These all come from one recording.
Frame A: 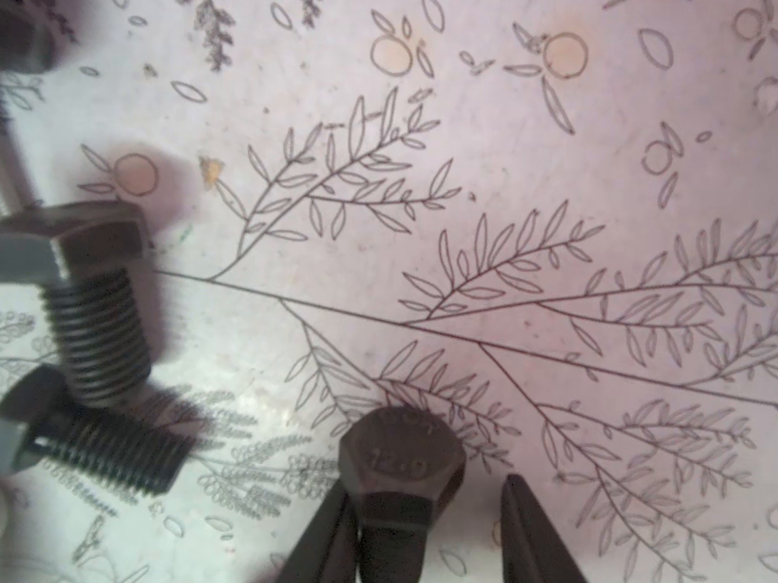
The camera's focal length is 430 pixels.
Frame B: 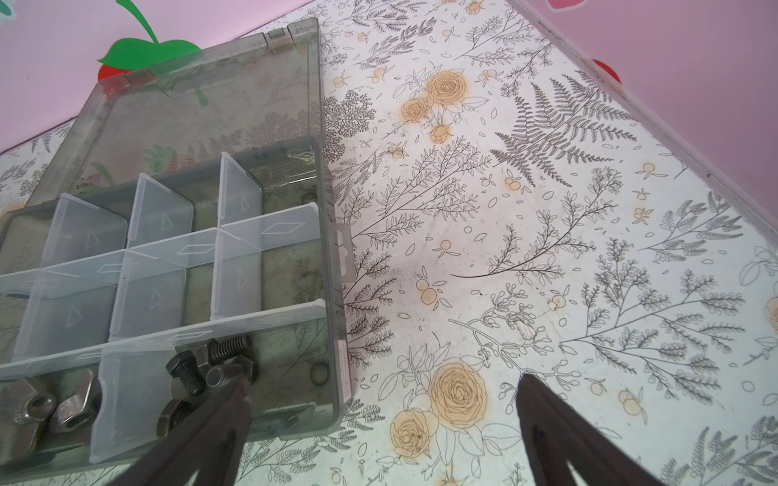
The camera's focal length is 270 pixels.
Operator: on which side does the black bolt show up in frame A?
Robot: left
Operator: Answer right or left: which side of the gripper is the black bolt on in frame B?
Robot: left
